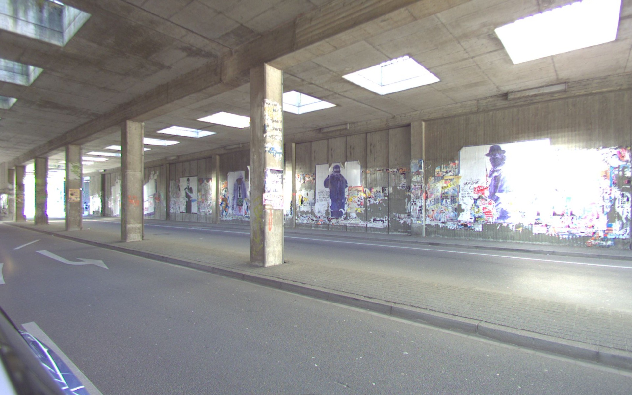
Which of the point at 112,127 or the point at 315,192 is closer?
the point at 112,127

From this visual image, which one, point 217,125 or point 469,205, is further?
point 217,125

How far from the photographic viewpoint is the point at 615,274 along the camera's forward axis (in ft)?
21.4

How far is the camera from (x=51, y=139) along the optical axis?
57.1 feet

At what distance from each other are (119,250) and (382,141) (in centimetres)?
1061

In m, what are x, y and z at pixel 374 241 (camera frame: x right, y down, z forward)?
(2.52, 1.73, 12.96)

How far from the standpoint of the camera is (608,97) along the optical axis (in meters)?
9.53

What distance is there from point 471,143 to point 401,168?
2.80 m

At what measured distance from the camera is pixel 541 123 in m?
10.5

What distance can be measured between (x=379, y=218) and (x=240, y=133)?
318 inches

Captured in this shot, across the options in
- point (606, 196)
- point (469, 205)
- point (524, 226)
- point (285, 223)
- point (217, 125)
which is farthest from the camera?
point (217, 125)

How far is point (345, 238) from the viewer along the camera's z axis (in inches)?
545

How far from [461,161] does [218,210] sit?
51.3 feet

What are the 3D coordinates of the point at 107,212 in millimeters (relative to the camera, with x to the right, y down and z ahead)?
(-22108, 1703, 35687)

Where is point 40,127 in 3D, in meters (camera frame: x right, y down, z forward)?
(-12.22, -3.02, 14.83)

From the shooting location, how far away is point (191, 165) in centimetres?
2462

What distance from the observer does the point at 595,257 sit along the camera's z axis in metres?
8.69

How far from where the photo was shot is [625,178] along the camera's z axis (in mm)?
9275

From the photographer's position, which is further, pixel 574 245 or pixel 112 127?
pixel 112 127

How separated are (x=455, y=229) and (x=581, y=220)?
366cm

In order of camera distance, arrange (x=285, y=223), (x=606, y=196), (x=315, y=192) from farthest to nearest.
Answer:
(x=315, y=192), (x=606, y=196), (x=285, y=223)

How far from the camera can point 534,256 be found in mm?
8921

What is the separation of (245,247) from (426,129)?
818cm
